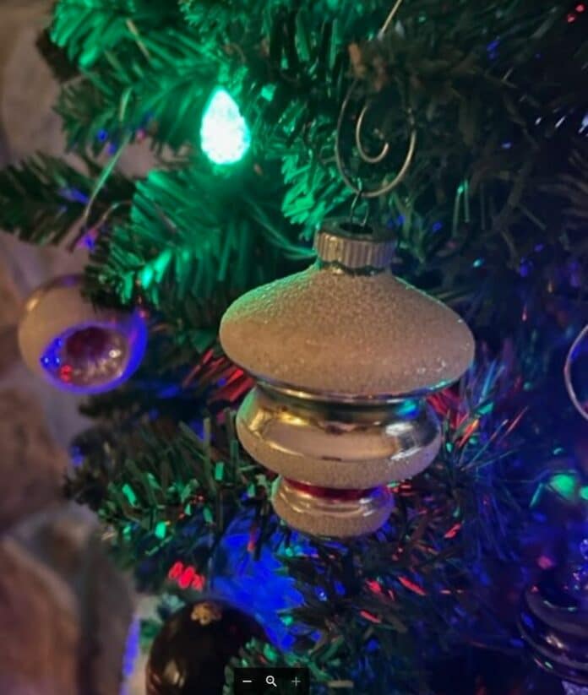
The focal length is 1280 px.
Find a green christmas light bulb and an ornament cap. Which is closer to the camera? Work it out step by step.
Green christmas light bulb: pixel (224, 129), depth ≈ 39.6 cm
Ornament cap: pixel (352, 247), depth ≈ 28.5 cm
Comparison: 28.5 < 39.6
Closer: ornament cap
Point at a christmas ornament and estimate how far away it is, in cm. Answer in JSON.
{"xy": [342, 380], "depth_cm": 27.2}
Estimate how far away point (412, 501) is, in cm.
35.7
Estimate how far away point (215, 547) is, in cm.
37.2
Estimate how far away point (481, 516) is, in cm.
34.1
